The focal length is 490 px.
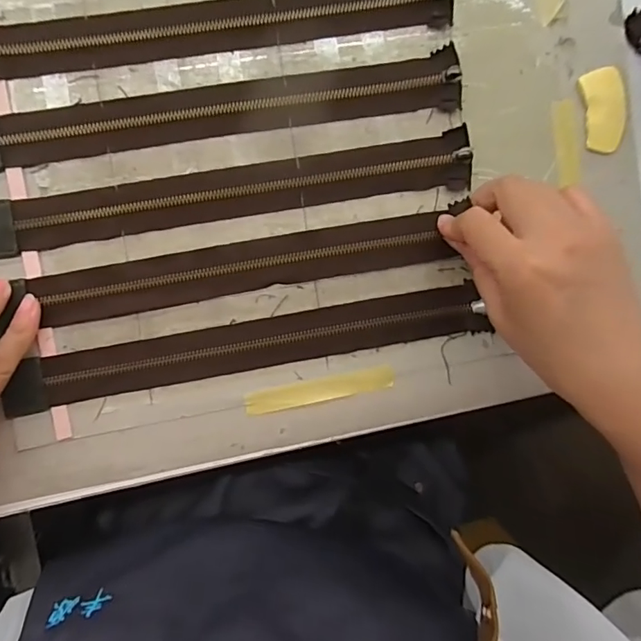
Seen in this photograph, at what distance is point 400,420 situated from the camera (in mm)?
346

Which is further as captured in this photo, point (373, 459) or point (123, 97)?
point (373, 459)

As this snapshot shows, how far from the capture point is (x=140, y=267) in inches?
11.92

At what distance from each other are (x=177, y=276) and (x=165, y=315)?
2.6 cm

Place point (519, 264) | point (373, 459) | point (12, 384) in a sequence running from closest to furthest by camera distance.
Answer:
point (519, 264) → point (12, 384) → point (373, 459)

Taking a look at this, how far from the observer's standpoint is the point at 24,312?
0.282m

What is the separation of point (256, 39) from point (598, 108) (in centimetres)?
22.9

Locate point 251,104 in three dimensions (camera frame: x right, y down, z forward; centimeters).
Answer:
(-4.4, -13.9, 30.0)

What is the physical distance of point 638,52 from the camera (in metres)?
0.334

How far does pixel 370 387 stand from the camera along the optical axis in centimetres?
33.6

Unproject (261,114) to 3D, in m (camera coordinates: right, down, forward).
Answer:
(-0.038, -0.133, 0.303)

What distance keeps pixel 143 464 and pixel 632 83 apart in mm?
409

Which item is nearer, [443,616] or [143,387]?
[443,616]

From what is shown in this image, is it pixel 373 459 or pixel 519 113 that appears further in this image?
pixel 373 459

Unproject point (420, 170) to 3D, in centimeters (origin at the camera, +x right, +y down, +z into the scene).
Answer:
(6.5, -9.9, 32.2)

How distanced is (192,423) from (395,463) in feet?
0.700

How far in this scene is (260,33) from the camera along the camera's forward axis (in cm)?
29.5

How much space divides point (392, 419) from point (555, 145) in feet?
0.700

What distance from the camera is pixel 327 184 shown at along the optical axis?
0.316 metres

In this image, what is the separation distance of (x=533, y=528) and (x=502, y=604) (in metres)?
0.640

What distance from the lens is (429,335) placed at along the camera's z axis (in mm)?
337

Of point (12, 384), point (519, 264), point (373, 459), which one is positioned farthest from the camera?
point (373, 459)

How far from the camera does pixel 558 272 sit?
0.259 meters
